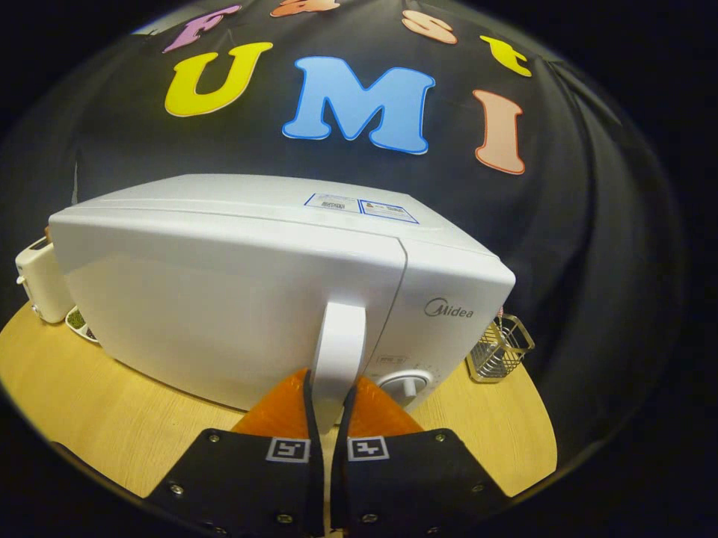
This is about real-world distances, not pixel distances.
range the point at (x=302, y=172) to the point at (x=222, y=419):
551 mm
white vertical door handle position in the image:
(x=338, y=350)
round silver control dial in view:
yes
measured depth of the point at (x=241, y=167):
491 mm
